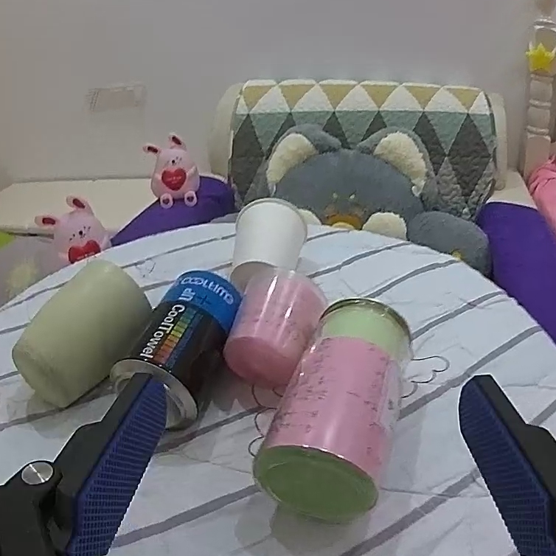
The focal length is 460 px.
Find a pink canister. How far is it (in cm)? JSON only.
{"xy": [283, 304], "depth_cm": 31.0}
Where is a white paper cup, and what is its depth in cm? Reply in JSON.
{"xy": [271, 228], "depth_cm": 40.8}
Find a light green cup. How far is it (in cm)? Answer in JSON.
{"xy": [91, 321], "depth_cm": 29.6}
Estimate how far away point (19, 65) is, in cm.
130.6
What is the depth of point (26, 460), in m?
0.239
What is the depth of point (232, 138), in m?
1.104
